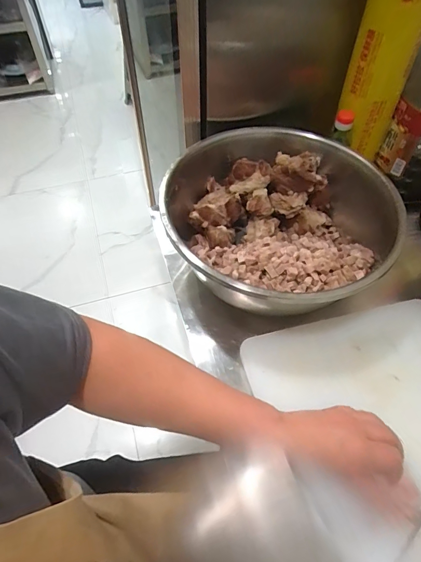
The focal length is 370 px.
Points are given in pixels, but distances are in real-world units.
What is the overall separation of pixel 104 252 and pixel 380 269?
1.513 metres

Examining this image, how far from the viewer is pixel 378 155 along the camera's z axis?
67.4 centimetres

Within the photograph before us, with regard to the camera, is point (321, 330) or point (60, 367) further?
point (321, 330)

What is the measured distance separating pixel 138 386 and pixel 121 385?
1.8cm

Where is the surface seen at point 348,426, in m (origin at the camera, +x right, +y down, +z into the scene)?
(0.145, 0.153, 0.392)

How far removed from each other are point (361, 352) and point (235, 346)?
180 millimetres

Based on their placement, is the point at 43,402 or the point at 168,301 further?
the point at 168,301

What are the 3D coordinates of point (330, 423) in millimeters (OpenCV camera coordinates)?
(127, 150, 392)

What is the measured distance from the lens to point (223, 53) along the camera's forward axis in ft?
2.829

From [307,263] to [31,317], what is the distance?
34.1 centimetres

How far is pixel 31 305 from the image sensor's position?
32.0cm

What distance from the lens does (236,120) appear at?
0.636 metres

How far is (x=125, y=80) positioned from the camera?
7.679 feet

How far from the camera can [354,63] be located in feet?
1.822

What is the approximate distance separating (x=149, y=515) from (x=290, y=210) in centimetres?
49.0

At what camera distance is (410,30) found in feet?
1.581

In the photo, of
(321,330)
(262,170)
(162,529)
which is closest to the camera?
(162,529)

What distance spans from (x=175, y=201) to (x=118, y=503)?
19.20 inches

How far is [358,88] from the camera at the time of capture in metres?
0.564

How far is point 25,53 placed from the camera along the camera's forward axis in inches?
90.47

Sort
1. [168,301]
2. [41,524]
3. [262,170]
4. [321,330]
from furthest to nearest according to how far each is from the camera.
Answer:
[168,301]
[262,170]
[321,330]
[41,524]

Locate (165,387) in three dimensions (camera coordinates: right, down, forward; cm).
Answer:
(-4.6, 10.9, 38.1)

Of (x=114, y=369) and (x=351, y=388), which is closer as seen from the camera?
(x=114, y=369)
